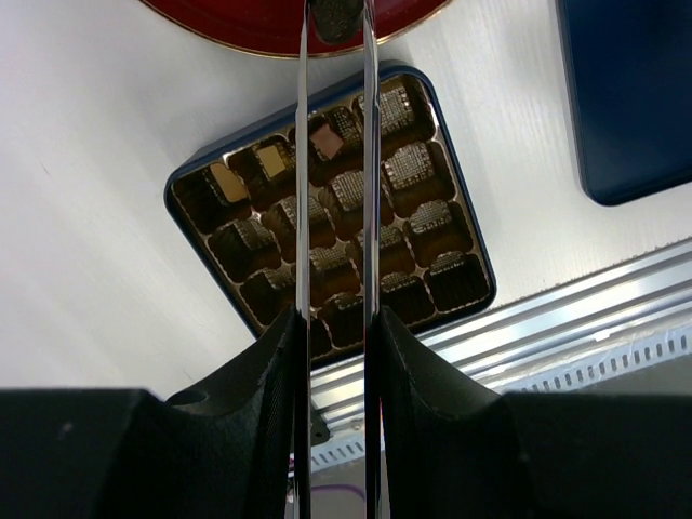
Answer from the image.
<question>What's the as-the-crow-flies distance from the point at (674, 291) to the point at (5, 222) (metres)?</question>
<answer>about 0.574 m</answer>
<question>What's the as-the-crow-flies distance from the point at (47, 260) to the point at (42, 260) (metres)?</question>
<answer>about 0.004 m</answer>
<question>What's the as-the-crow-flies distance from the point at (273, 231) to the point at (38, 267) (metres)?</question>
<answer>about 0.223 m</answer>
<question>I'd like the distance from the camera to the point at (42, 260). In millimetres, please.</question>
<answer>about 358 mm</answer>
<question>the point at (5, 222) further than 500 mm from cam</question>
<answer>no</answer>
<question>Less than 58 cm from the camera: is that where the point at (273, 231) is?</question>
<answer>yes</answer>
